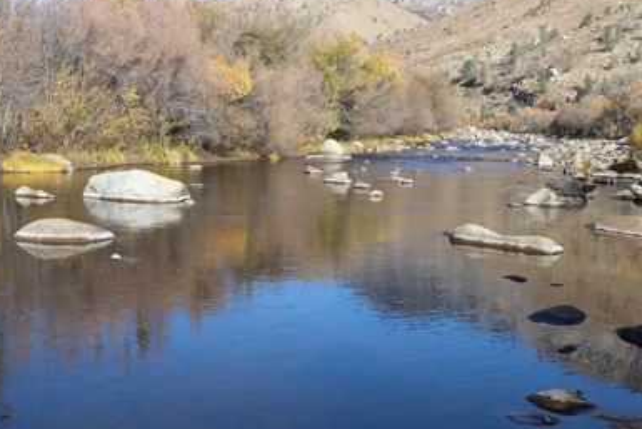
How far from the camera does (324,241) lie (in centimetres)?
1710

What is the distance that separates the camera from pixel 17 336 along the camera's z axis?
29.1 feet

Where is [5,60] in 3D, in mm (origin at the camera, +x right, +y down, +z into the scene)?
(-12723, -6219, 31261)

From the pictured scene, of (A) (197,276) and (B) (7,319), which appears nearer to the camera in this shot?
(B) (7,319)

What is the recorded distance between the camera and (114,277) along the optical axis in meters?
12.2

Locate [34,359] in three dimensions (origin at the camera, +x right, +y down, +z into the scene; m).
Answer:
(-3.00, 1.52, 8.13)

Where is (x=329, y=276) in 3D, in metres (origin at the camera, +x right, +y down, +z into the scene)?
(0.12, 1.03, 13.53)

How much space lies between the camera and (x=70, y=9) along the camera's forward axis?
33.7 metres

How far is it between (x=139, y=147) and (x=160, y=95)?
2.70m

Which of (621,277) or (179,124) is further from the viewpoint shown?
(179,124)

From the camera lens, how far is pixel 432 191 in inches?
1105

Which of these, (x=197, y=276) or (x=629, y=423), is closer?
(x=629, y=423)

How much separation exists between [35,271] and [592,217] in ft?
48.7

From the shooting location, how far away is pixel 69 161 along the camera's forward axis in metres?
32.5

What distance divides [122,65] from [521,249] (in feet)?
79.4

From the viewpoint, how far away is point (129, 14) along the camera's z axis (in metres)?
35.6

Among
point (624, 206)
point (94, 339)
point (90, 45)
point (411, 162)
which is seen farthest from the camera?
point (411, 162)

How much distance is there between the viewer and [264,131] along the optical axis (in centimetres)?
4343

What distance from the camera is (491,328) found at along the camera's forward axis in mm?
10497

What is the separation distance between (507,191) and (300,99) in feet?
67.5

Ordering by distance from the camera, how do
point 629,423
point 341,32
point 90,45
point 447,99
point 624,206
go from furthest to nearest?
point 447,99 > point 341,32 > point 90,45 > point 624,206 > point 629,423

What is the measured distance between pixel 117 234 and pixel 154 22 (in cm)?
2291

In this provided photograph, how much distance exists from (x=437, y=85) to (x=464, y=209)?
52.9 m
